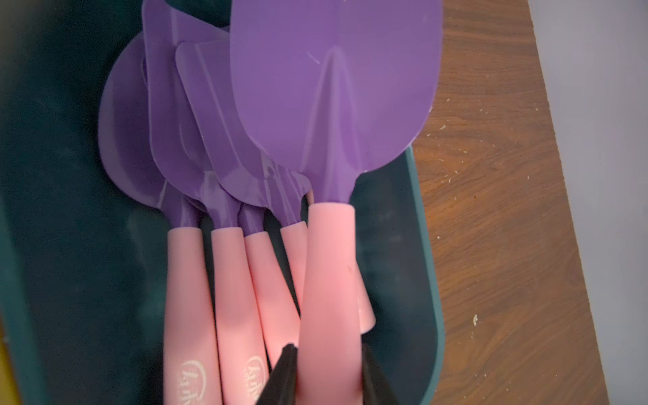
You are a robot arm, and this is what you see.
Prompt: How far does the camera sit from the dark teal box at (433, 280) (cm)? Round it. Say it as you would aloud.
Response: fourteen centimetres

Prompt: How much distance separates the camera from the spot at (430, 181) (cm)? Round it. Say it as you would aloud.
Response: twenty-two centimetres

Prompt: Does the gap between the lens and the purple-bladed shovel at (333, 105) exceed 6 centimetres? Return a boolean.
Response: true

